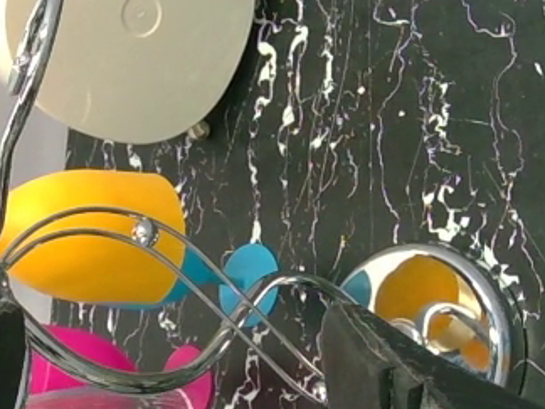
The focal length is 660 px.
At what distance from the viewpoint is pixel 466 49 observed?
1.590ft

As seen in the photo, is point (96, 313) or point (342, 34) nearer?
point (342, 34)

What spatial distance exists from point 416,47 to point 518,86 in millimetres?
94

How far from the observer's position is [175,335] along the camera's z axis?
2.111 feet

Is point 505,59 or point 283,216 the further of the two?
point 283,216

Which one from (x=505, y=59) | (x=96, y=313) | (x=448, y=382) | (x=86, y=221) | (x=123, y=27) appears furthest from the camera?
(x=96, y=313)

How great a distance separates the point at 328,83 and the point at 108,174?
0.256 m

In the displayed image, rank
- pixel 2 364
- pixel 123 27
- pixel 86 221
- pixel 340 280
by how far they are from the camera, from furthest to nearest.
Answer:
pixel 123 27
pixel 340 280
pixel 86 221
pixel 2 364

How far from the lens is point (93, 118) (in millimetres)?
568

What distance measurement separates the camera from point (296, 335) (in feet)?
1.753

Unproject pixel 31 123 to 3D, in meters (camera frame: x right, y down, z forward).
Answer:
(-0.337, -0.113, 0.902)

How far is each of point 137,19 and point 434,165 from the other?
0.275 m

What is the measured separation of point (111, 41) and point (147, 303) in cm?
25.8

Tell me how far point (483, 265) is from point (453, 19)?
184 millimetres

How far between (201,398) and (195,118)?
0.262 m

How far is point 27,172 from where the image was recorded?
0.886 meters

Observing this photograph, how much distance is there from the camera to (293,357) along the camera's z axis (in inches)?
20.91

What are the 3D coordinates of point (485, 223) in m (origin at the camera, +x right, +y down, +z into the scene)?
(0.137, 0.013, 0.444)

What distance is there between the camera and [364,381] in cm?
11.4

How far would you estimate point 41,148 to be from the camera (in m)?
0.907

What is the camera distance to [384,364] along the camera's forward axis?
10.4 centimetres

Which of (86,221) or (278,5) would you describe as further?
(278,5)

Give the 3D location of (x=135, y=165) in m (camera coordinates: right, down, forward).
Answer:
(-0.161, -0.045, 0.766)
